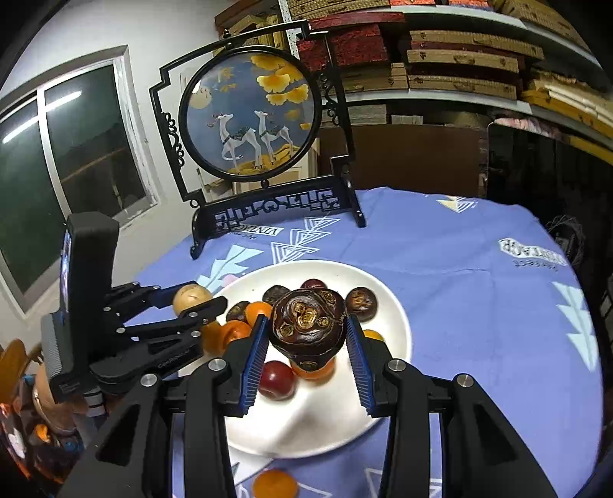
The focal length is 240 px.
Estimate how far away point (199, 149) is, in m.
0.437
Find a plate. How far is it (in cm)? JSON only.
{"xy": [324, 417], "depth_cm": 18.2}
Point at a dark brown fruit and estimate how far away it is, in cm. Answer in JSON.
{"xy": [360, 301], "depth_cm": 26.2}
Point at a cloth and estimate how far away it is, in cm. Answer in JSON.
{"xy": [490, 296], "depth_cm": 24.4}
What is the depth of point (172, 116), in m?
1.062
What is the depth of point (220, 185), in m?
1.507
